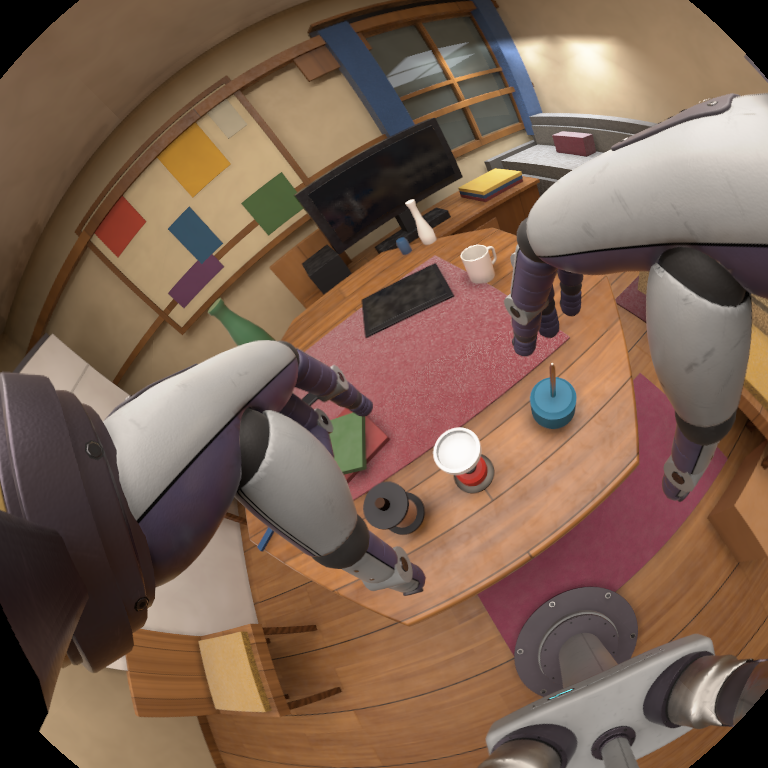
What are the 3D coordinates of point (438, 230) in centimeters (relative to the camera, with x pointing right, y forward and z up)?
(36.1, 175.6, 101.8)

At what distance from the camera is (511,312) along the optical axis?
14.2 cm

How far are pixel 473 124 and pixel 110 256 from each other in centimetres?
330.2

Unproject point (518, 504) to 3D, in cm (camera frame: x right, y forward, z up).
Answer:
(28.4, 54.3, -25.4)

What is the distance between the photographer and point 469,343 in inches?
33.12

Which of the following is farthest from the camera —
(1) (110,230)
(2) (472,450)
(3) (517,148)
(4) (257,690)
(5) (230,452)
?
(3) (517,148)

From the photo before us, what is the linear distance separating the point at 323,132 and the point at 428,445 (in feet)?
7.82

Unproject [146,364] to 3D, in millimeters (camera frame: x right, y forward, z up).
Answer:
(-2288, 2201, 188)

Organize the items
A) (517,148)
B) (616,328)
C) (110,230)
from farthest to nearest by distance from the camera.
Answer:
(517,148) → (110,230) → (616,328)

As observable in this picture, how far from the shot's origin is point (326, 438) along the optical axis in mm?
167

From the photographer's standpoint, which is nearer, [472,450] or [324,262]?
[472,450]

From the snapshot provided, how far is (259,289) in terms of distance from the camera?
2.31 m

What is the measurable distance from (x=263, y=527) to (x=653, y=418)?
5.754 feet

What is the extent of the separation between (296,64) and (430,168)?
1357mm

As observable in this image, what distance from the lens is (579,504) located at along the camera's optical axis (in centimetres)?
47.4

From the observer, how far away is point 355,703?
87.7 centimetres

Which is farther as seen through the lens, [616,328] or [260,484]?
[616,328]

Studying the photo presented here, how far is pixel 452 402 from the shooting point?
760 mm

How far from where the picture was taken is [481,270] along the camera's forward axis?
916mm

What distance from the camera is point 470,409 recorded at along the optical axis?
2.370 ft

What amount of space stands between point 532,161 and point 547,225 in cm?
286.2

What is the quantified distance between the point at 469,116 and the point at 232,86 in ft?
6.59

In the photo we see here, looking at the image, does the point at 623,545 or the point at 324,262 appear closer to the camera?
the point at 623,545
